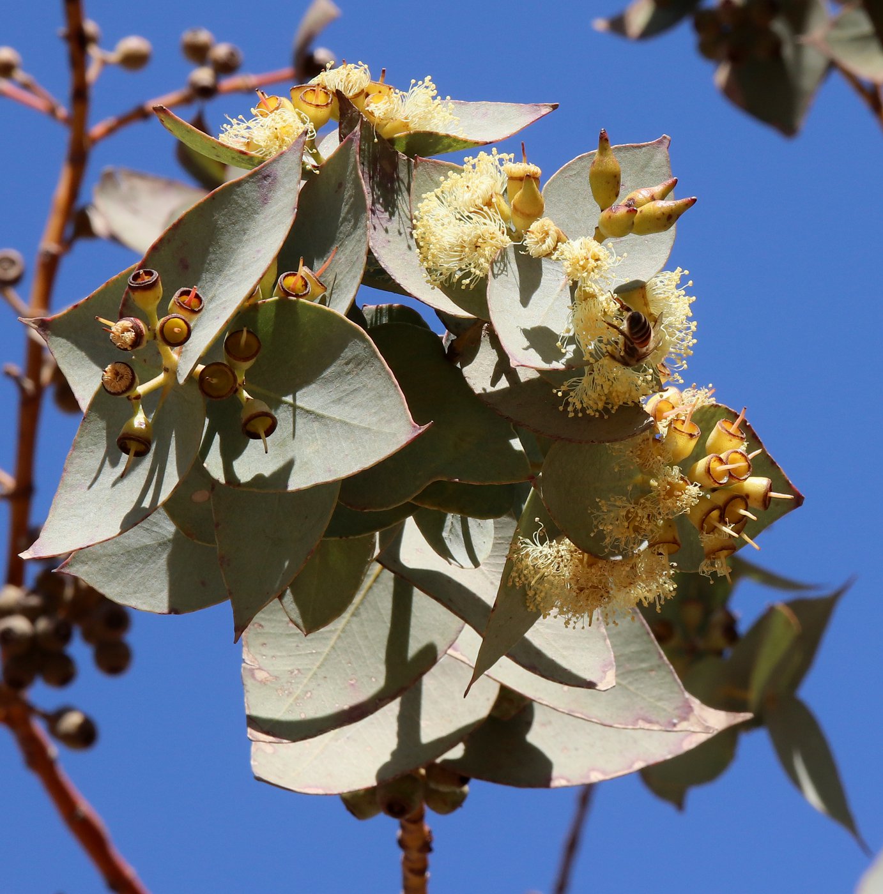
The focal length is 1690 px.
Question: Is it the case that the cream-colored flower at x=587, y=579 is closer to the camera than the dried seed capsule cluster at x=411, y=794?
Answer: yes

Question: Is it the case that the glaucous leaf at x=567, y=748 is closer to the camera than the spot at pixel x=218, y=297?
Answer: no

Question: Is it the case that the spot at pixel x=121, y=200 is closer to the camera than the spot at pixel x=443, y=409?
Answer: no

